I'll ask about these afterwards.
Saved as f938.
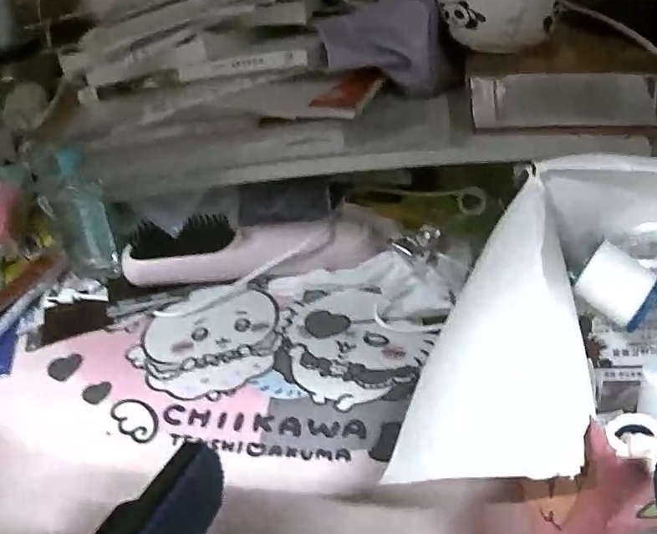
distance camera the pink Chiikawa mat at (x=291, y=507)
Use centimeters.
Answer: About 23.8 cm
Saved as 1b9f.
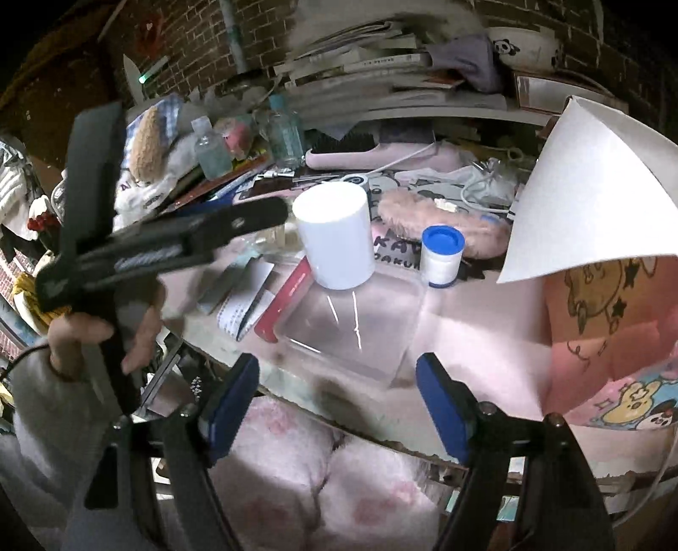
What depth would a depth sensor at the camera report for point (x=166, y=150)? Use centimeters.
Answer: About 27.9 cm
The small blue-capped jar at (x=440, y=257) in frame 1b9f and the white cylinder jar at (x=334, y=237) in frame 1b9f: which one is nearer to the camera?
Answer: The white cylinder jar
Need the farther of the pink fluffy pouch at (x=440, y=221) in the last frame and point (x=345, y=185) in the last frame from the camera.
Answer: The pink fluffy pouch at (x=440, y=221) in the last frame
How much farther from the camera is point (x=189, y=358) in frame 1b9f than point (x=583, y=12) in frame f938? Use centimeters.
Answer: 32.7 cm
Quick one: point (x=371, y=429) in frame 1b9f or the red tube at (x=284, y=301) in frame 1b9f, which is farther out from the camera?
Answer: The red tube at (x=284, y=301) in frame 1b9f
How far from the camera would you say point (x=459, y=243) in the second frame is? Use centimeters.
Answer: About 15.4 cm
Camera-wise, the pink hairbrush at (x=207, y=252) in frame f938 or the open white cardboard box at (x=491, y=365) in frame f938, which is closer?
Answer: The open white cardboard box
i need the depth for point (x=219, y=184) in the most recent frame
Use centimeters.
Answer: About 32.6 cm
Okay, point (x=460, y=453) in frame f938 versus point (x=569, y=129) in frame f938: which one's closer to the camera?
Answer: Point (x=460, y=453) in frame f938
